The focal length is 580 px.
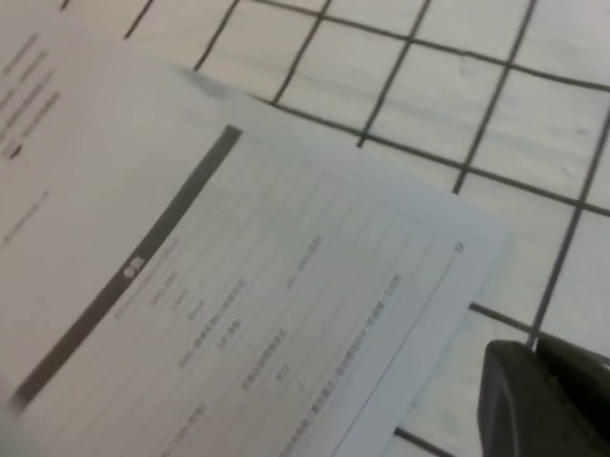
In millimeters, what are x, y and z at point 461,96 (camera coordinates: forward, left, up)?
(248, -68, 62)

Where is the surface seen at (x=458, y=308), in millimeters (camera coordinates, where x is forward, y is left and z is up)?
(213, -58, -25)

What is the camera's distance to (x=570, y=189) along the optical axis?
22.6cm

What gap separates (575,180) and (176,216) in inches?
6.27

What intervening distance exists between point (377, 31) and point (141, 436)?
20.1 centimetres

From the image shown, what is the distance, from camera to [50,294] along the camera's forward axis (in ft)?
0.761

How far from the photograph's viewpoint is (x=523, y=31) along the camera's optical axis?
0.258 m

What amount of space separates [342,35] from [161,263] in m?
0.135

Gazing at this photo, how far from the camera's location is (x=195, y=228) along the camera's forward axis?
0.237 metres

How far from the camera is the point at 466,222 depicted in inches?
8.85

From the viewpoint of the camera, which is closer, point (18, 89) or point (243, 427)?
point (243, 427)

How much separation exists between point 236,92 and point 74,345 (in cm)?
12.9

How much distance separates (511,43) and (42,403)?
0.242 meters

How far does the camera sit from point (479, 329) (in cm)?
21.0

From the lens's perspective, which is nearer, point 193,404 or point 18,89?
point 193,404

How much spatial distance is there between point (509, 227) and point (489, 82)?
6.9 cm

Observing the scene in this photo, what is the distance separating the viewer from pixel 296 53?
270 mm

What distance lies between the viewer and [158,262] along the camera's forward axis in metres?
0.233

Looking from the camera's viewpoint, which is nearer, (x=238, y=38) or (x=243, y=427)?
(x=243, y=427)

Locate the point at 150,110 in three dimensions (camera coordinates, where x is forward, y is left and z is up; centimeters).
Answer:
(26.6, 6.9, 6.0)

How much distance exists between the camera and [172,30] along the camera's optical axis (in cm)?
28.6
